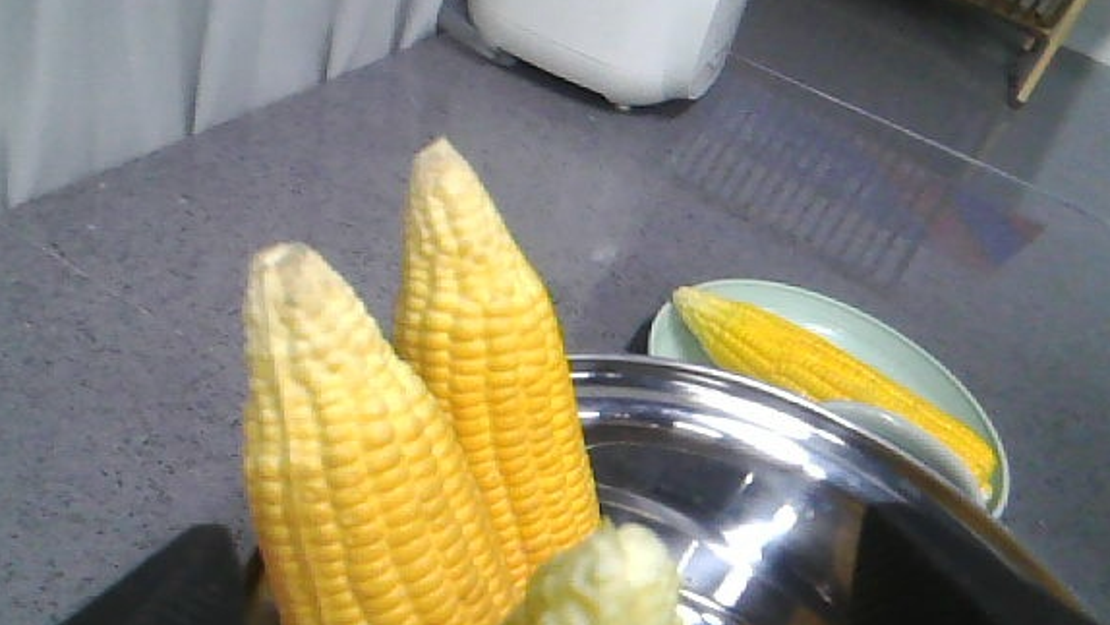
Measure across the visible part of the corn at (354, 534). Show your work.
True span ≈ 4.4 cm
Opposite edges: (267, 566), (478, 489)
Span in the image = √((478 - 267)² + (566 - 489)²) = 225 px
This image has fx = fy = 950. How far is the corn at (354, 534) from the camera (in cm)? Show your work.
Distance from the camera = focal length · true span / span in the image = 950 · 4.4 / 225 = 18.6 cm
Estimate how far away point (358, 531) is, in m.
0.179
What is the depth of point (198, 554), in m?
0.101
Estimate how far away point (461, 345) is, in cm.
21.5
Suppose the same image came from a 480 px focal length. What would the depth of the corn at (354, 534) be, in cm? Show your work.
Distance from the camera = focal length · true span / span in the image = 480 · 4.4 / 225 = 9.4 cm
